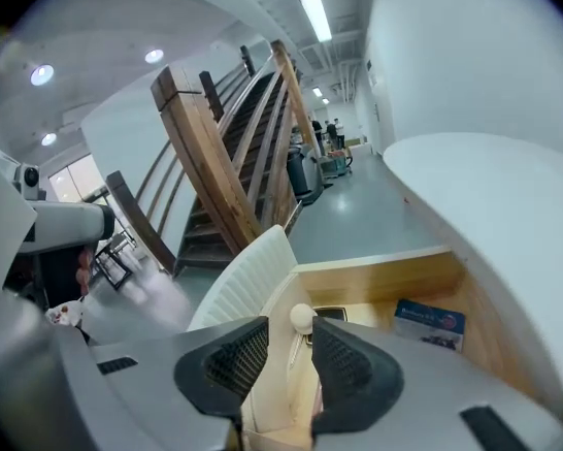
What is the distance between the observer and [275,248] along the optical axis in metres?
0.212

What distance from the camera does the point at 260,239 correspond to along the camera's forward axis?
0.202 meters

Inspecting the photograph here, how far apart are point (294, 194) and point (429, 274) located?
174.2cm

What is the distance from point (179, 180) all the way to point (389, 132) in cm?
317.6

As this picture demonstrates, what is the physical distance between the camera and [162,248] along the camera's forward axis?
1.596 meters

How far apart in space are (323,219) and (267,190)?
678mm

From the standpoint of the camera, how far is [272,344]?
17.8cm

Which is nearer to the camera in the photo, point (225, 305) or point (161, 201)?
point (225, 305)

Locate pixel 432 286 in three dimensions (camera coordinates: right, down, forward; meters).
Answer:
(0.235, 0.089, 0.169)

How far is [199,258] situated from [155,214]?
0.809 metres

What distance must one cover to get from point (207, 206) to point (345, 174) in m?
2.718

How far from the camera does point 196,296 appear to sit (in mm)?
1260

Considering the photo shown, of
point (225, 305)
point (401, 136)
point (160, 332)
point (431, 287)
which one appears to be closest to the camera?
point (225, 305)

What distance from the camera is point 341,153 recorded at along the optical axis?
8.571ft

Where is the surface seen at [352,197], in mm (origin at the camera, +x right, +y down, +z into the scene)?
(900, -371, 1887)

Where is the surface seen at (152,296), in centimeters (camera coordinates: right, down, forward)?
(-160.5, 82.4, 149.3)

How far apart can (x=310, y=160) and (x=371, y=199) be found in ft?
3.032

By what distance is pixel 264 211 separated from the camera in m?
1.278

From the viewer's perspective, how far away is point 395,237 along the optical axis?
3.440ft

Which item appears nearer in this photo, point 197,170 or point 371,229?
point 197,170

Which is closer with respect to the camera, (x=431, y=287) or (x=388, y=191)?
(x=431, y=287)

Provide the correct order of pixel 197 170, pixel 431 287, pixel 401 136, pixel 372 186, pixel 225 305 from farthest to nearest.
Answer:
pixel 372 186 > pixel 401 136 > pixel 197 170 > pixel 431 287 > pixel 225 305

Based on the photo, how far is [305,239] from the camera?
1.446m
